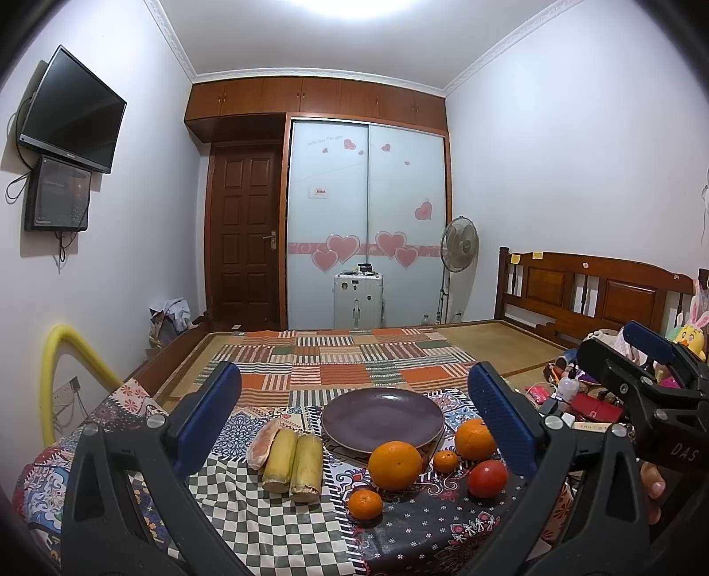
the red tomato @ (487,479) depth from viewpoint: 21.9 cm.
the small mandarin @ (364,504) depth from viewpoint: 21.2 cm.
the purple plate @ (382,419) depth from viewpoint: 41.3 cm.
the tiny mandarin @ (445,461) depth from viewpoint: 28.1 cm.
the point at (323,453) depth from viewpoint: 30.9 cm.
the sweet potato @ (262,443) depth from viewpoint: 30.8 cm.
